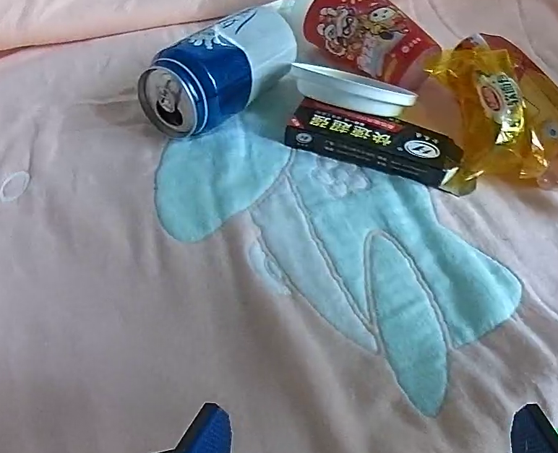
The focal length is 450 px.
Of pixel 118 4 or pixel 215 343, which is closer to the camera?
pixel 215 343

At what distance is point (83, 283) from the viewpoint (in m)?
0.22

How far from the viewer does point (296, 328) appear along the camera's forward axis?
0.689ft

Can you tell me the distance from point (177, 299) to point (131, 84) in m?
0.21

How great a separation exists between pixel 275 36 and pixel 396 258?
0.597 feet

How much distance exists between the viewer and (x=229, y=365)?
0.636 ft

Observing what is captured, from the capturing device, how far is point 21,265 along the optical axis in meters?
0.22

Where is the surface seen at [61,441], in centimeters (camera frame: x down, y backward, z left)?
(8.7, -16.3, 10.0)

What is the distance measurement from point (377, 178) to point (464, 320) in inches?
4.40

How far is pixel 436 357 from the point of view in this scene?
20.1cm

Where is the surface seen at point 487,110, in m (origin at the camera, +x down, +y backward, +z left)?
(-0.080, -0.264, -0.132)

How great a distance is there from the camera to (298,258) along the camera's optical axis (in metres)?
0.24

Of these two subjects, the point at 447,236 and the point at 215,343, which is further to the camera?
the point at 447,236

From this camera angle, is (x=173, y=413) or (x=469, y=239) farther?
(x=469, y=239)

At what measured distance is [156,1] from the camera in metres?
0.41

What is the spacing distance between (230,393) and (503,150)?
22.4 centimetres

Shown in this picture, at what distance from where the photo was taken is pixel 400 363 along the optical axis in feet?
0.65
